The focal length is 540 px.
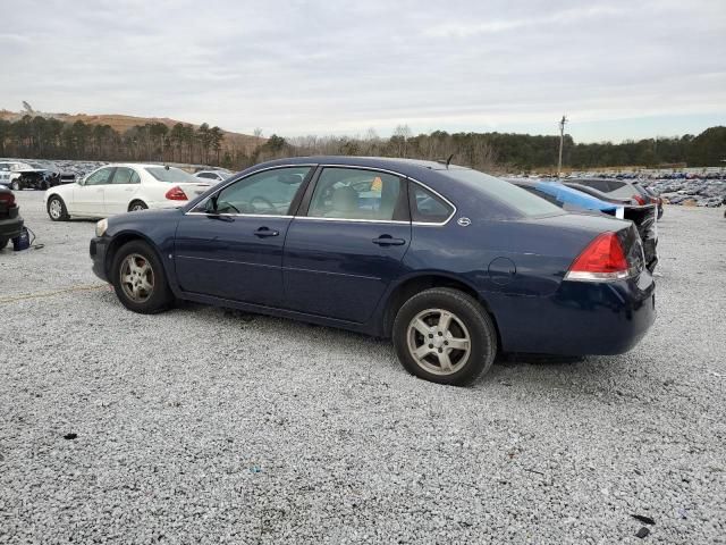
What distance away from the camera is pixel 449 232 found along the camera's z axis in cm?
361

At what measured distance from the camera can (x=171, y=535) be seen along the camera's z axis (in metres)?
2.18

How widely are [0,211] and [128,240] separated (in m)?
4.28

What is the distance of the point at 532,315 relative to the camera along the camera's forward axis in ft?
10.9

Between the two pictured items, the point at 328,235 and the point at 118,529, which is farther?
the point at 328,235

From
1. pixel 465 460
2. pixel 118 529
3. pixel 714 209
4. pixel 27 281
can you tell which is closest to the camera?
pixel 118 529

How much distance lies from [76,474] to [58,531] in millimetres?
422

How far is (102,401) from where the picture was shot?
335 centimetres

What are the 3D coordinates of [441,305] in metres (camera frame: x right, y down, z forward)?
(0.52, 0.22, 3.58)

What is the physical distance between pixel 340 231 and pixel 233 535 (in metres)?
2.29

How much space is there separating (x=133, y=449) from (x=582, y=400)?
2733 mm

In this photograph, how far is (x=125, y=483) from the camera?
251cm

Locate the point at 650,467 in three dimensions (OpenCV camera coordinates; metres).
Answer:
(1.45, 0.98, 2.74)

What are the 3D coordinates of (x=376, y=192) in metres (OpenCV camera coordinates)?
(0.10, -0.59, 3.99)

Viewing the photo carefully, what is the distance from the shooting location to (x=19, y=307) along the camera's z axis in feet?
17.7

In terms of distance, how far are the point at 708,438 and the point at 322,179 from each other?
307cm

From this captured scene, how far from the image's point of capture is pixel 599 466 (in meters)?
2.76

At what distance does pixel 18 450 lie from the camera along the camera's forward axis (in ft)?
9.05

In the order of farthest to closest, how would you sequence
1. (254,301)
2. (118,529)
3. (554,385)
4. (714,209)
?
1. (714,209)
2. (254,301)
3. (554,385)
4. (118,529)

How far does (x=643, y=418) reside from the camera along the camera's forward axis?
3301 millimetres

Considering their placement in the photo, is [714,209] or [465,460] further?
[714,209]

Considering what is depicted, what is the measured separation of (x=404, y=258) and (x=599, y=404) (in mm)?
1572

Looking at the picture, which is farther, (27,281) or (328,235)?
(27,281)
